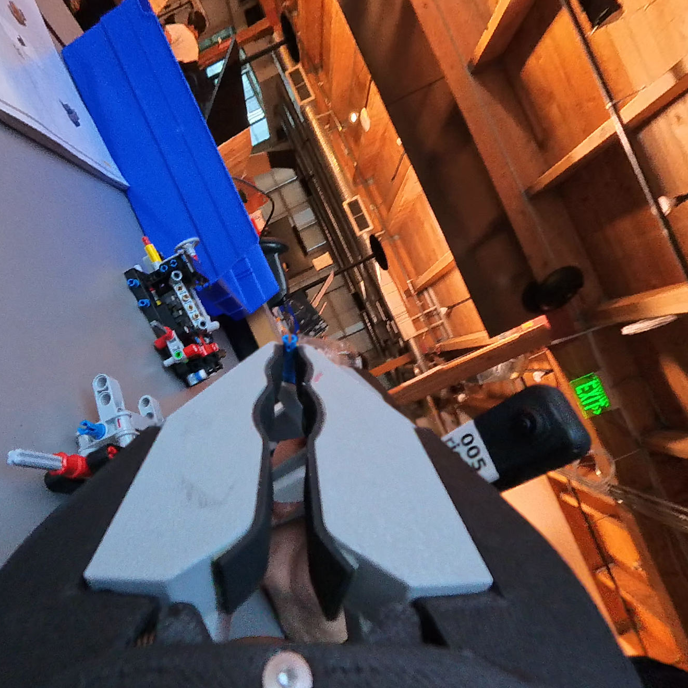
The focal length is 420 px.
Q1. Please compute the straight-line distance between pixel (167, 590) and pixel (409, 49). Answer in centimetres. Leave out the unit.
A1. 520.0

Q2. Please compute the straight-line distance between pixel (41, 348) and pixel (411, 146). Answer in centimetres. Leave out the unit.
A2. 482.8

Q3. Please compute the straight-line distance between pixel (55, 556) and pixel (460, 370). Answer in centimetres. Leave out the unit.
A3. 424.1

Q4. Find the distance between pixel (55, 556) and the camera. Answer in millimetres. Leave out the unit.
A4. 59

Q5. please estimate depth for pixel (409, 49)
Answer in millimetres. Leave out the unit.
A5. 4421

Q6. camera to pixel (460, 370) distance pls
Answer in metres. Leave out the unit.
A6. 4.146

